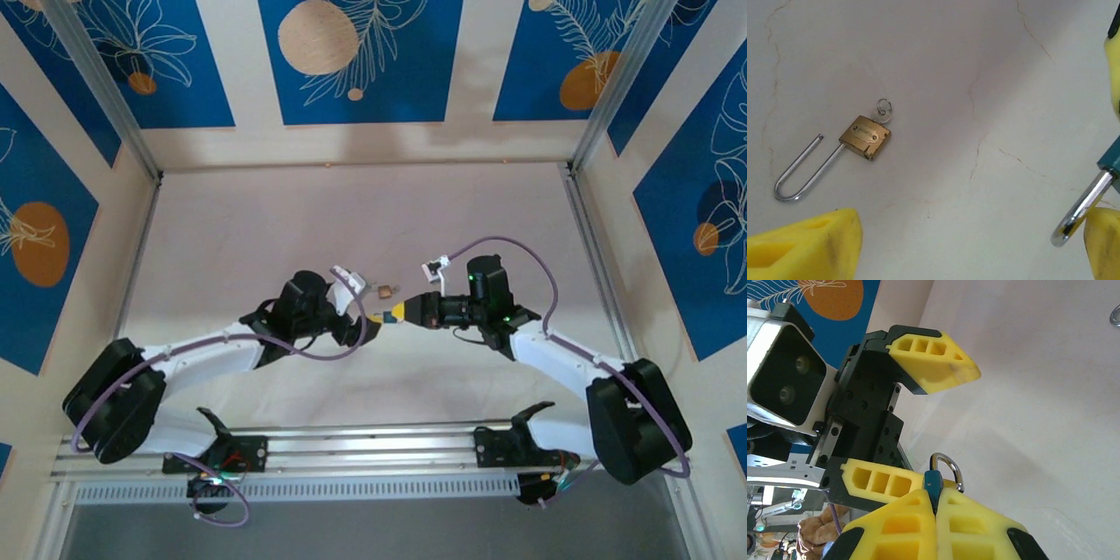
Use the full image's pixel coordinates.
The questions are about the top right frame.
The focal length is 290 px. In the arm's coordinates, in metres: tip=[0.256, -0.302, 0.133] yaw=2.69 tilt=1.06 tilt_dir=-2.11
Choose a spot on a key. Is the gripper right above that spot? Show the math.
Key: at (883, 110)
Spot straight below the gripper: (945, 271)
Gap right in the image ~ -0.057 m
Gap up in the image ~ 0.116 m
Image right, in the arm's axes = (cos(yaw), sin(yaw)) = (cos(2.69), sin(2.69)) = (-0.900, 0.436)
Image up, in the arm's axes = (-sin(yaw), cos(yaw)) = (-0.436, -0.900)
Move = gap right * image right + gap up * image up = -0.057 * (-0.900, 0.436) + 0.116 * (-0.436, -0.900) = (0.001, -0.129) m
Goal = tip + move = (0.256, -0.302) + (0.001, -0.129) = (0.257, -0.431) m
Distance to move = sqrt(0.001**2 + (-0.129)**2) = 0.129 m
Lined up (within 0.02 m)? 0.129 >= 0.02, so no
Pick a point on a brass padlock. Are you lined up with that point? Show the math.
Brass padlock: at (865, 137)
Spot straight below the gripper: (945, 271)
Gap right in the image ~ -0.064 m
Gap up in the image ~ 0.087 m
Image right, in the arm's axes = (cos(yaw), sin(yaw)) = (cos(2.69), sin(2.69)) = (-0.900, 0.436)
Image up, in the arm's axes = (-sin(yaw), cos(yaw)) = (-0.436, -0.900)
Move = gap right * image right + gap up * image up = -0.064 * (-0.900, 0.436) + 0.087 * (-0.436, -0.900) = (0.020, -0.106) m
Goal = tip + move = (0.256, -0.302) + (0.020, -0.106) = (0.276, -0.408) m
Distance to move = sqrt(0.020**2 + (-0.106)**2) = 0.108 m
Lined up (within 0.02 m)? 0.108 >= 0.02, so no
